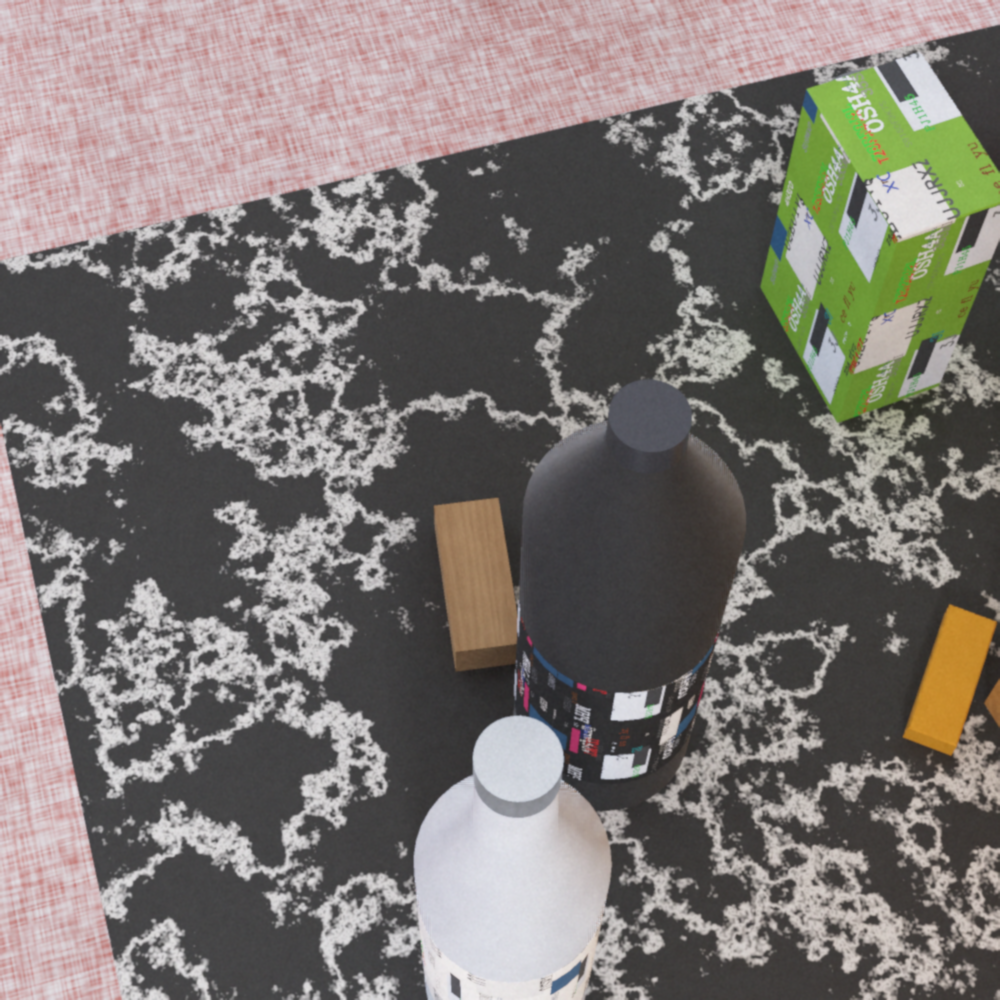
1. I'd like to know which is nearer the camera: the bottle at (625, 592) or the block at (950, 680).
bottle
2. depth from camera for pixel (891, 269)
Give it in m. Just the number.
0.916
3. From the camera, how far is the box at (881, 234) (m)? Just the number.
0.909
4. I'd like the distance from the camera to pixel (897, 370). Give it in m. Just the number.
1.017
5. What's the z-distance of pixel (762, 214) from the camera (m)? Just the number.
1.109
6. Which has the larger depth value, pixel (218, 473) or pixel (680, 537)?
pixel (218, 473)
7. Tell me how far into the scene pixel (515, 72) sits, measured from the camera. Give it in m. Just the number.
2.080
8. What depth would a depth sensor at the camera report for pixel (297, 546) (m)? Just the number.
1.008
